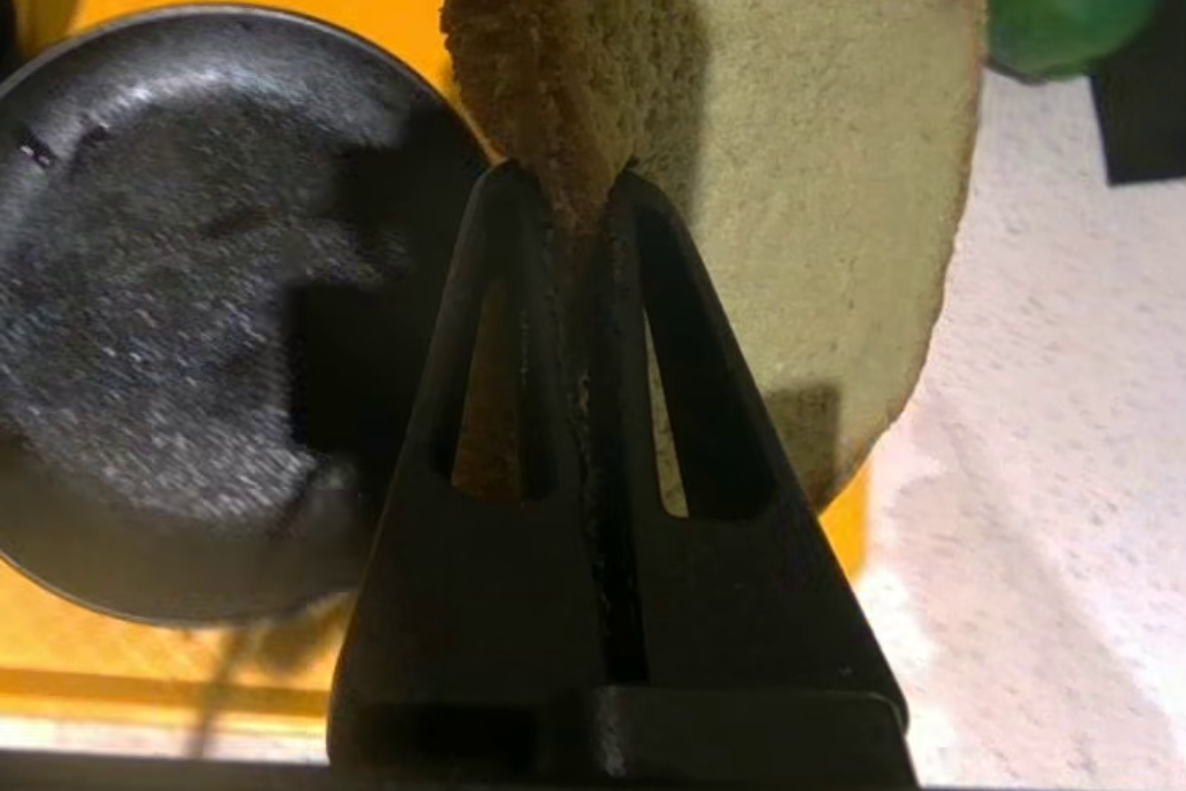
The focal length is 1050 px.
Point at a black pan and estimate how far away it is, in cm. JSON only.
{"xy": [184, 221], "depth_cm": 33.6}
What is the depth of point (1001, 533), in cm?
36.4
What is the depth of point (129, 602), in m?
0.304
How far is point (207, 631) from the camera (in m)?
0.328
